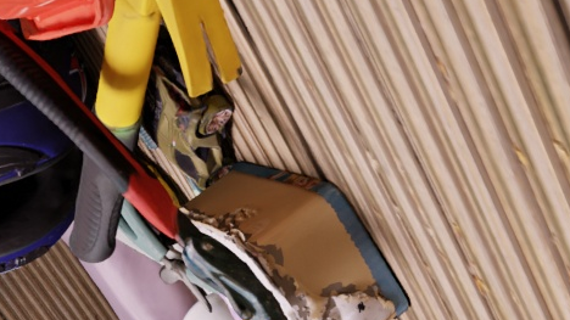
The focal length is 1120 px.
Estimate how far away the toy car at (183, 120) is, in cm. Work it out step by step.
Opposite edges: (164, 27), (195, 194)
Actual span ≈ 10.4 cm
Span in pixels = sqrt((195 - 164)^2 + (194 - 27)^2) = 170 px
Distance from the camera = focal length * actual span / span in pixels = 1120 * 10.4 / 170 = 68.5 cm
